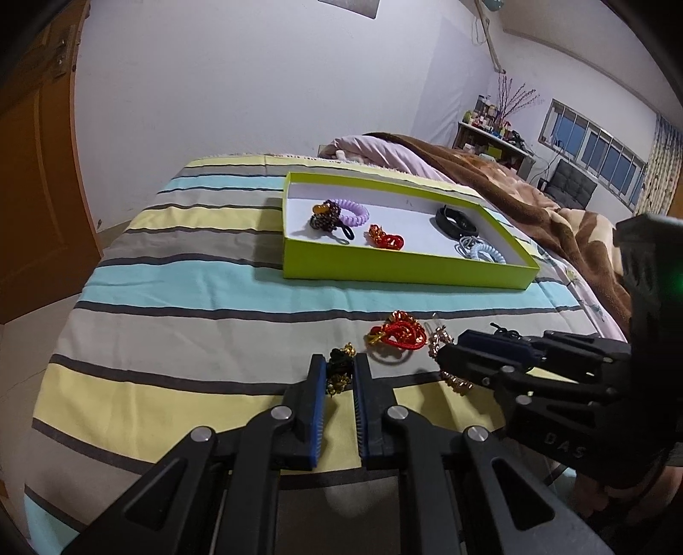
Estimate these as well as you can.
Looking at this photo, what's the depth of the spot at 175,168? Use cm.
Roughly 94.0 centimetres from the viewpoint.

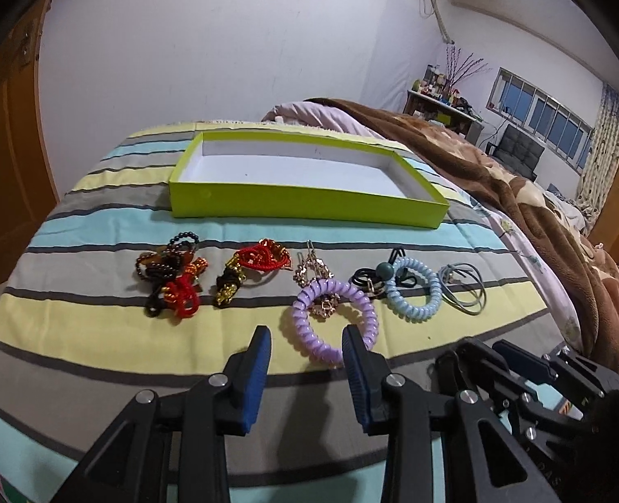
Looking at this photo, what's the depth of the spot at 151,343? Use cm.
Roughly 11.3 centimetres from the viewpoint.

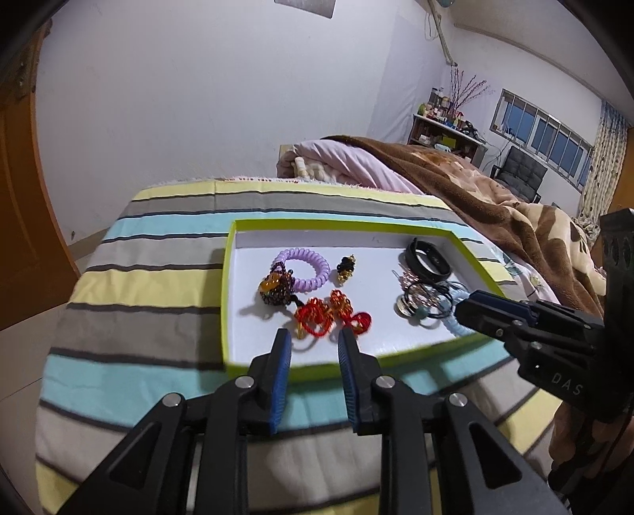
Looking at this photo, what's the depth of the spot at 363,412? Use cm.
Roughly 6.8 centimetres from the viewpoint.

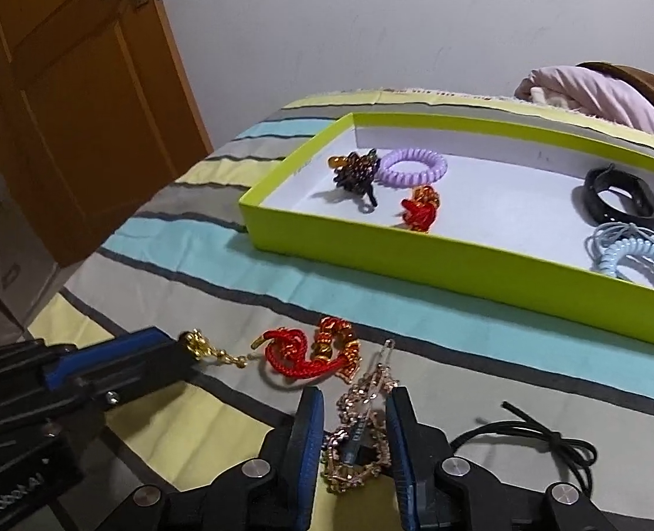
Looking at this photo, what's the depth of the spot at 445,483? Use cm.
Roughly 6.6 centimetres from the viewpoint.

